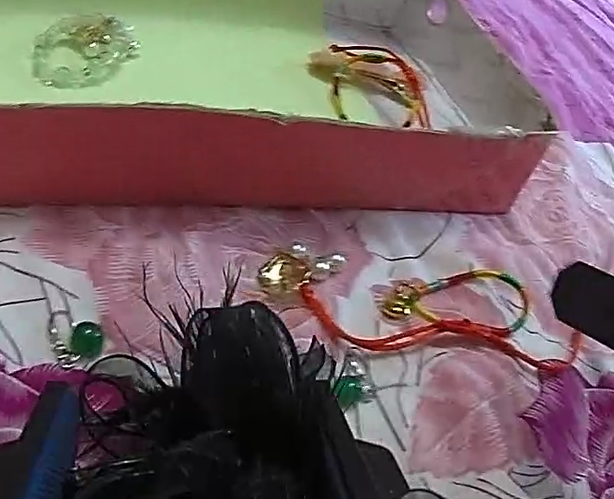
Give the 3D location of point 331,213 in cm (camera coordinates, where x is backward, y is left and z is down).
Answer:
(-22.5, -1.0, -1.4)

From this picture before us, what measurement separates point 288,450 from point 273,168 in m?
0.113

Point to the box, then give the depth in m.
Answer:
[208, 151], 0.177 m

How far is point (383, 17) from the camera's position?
345 millimetres

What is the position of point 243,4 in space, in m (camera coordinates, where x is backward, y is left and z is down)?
(-0.299, 0.031, -0.139)

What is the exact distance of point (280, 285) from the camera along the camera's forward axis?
0.628 ft

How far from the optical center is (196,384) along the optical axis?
107 millimetres

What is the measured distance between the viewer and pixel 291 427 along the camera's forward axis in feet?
0.332

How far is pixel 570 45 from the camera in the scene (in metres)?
0.527

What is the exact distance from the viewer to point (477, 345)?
0.201 metres

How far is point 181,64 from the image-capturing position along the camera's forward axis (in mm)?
256

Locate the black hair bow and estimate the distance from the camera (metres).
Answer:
[208, 493], 0.095 metres

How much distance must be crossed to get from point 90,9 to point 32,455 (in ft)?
0.827

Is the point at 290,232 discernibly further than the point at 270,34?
No

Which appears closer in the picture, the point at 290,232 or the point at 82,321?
the point at 82,321

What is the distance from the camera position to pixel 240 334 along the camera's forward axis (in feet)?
0.353

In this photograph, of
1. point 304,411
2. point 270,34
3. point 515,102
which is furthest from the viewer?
point 270,34

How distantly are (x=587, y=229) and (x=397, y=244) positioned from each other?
0.130 meters

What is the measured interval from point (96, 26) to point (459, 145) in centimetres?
17.5
